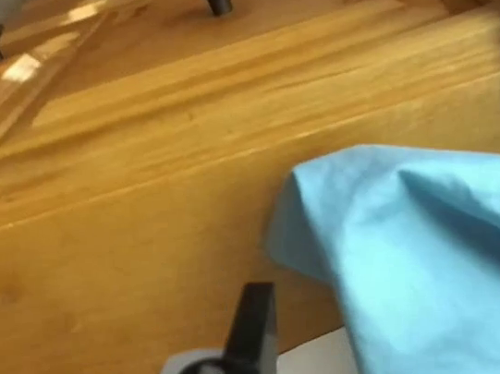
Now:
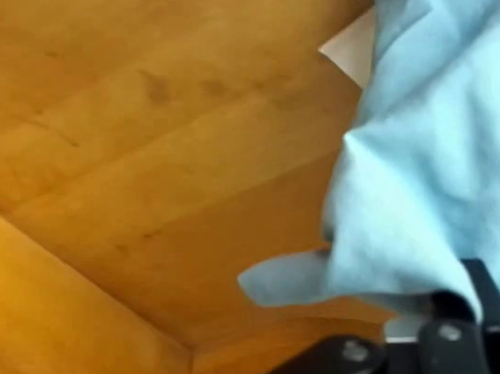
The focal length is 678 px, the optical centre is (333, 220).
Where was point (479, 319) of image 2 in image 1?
on the gripper
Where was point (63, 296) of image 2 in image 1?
out of view
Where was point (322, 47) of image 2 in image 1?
out of view
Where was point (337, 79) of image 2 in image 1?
out of view
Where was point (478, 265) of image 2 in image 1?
moved
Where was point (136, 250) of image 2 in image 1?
out of view
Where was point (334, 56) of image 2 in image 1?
out of view
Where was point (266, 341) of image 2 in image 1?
out of view
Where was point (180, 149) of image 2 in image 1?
out of view
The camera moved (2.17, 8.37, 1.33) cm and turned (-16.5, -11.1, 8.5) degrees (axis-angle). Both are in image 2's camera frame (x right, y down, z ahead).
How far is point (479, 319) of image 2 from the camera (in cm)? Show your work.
Match in image 1: it moves with the camera, so can't triangulate
Depth: about 13.7 cm
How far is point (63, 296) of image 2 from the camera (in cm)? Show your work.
Match in image 1: out of view, so can't triangulate
Depth: about 38.6 cm
